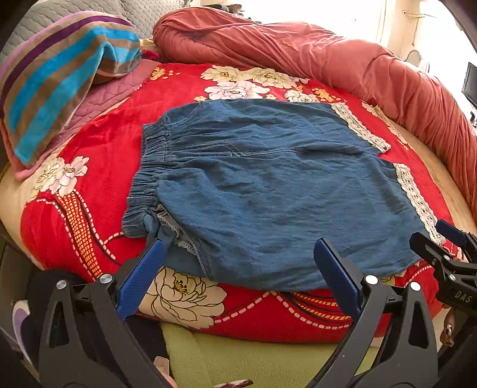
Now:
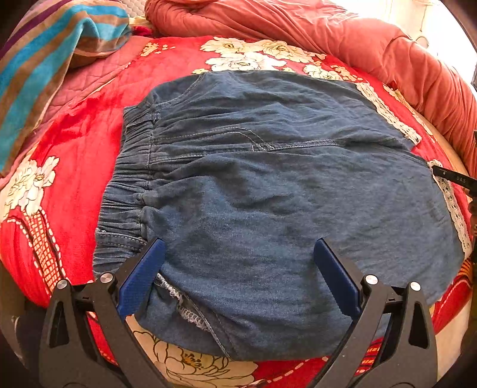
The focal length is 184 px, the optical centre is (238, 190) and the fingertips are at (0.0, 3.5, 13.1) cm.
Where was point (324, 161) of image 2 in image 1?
[280, 162]
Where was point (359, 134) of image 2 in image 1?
[316, 144]
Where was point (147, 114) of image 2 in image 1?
[161, 131]
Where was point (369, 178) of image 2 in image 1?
[320, 174]
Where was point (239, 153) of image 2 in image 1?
[222, 157]
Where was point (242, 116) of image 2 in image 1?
[226, 134]
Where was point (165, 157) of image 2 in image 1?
[174, 158]
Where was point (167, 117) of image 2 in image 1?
[175, 134]
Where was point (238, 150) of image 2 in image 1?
[221, 155]
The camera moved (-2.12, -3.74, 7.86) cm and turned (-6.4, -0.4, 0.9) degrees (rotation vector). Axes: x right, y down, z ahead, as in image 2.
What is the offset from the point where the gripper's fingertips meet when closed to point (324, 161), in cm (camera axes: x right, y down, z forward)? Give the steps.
In image 1: (280, 162)
Lens distortion: too large to triangulate
Depth by eye ≈ 15.5 cm
Right of the camera ≈ 7.9 cm
Down from the camera ≈ -2.6 cm
From the fingertips = (right, down, depth) - fingertips = (7.9, -2.6, 15.5) - (0.0, 3.5, 13.1) = (7.9, -6.1, 2.4) cm
Between the fingers? no
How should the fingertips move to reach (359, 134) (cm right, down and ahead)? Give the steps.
In image 1: (316, 144)
Lens distortion: too large to triangulate
Depth by eye ≈ 18.0 cm
Right of the camera ≈ 14.7 cm
Down from the camera ≈ -6.8 cm
From the fingertips = (right, down, depth) - fingertips = (14.7, -6.8, 18.0) - (0.0, 3.5, 13.1) = (14.7, -10.3, 4.9) cm
Between the fingers? no
